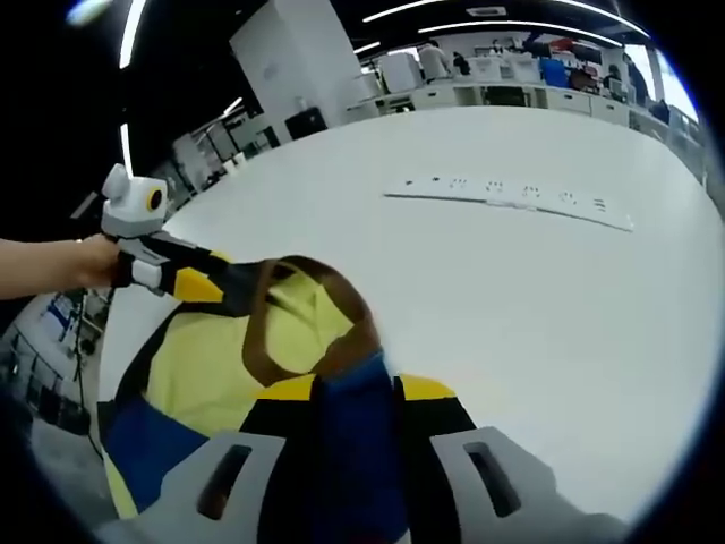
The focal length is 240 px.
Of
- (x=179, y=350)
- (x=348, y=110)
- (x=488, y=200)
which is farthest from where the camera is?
(x=348, y=110)

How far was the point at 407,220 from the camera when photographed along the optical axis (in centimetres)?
22.9

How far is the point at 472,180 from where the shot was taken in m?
0.241

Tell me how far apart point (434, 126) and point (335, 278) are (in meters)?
0.482

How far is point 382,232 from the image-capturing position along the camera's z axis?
228 millimetres

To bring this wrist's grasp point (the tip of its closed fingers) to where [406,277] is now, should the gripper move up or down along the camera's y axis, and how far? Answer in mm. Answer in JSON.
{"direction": "up", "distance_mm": 52}

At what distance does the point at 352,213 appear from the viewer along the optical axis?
0.903 ft

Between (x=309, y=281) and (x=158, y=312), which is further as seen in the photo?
(x=158, y=312)

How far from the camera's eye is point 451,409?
2.92 inches

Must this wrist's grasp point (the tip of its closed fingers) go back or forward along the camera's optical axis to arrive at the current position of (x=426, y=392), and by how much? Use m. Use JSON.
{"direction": "back", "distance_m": 0.042}

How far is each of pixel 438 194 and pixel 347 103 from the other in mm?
2828

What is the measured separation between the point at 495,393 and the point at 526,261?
3.92 inches

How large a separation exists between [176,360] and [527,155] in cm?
47.4

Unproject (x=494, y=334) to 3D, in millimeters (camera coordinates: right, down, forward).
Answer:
(79, 36, 120)

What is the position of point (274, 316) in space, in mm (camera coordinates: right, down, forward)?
(-69, 37, 188)

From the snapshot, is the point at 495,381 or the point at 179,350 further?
the point at 179,350

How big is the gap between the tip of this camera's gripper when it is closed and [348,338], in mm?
25

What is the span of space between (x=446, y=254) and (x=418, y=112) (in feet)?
2.284

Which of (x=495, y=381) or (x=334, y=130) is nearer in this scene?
(x=495, y=381)

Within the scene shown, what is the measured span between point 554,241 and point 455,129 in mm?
377

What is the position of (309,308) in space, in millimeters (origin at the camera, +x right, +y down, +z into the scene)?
(-36, 27, 177)

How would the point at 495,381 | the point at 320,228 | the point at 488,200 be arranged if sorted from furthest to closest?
the point at 320,228, the point at 488,200, the point at 495,381

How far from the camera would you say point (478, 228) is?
186 millimetres

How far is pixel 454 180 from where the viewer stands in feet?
0.828

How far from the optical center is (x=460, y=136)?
0.363 m

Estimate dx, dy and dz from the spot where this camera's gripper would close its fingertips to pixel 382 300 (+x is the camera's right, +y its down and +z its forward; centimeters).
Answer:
(0.6, -3.5, 4.2)

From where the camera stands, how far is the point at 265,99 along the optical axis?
2.372 meters
